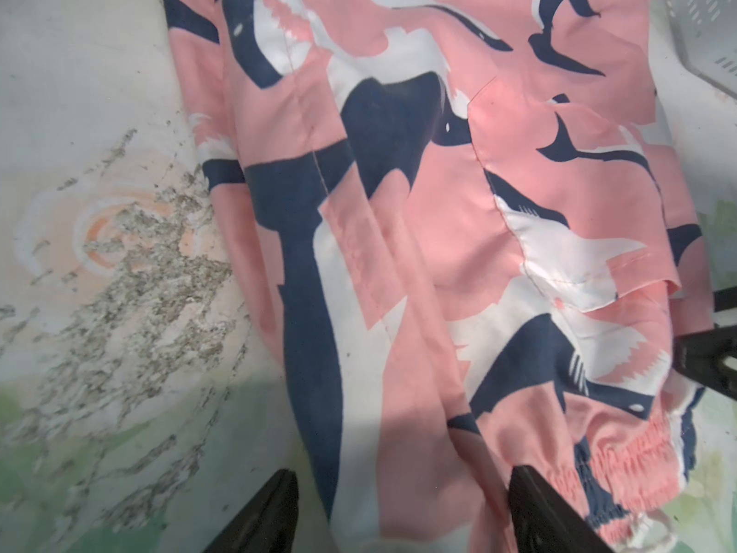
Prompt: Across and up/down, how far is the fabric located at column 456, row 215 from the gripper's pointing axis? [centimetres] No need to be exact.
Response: It's 2 cm to the right and 5 cm up.

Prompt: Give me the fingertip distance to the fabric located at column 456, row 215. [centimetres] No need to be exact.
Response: 10 cm, roughly.

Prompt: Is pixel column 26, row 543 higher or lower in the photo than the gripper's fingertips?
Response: Pixel column 26, row 543 is lower in the photo.

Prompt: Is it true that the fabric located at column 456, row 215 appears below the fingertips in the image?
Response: No.

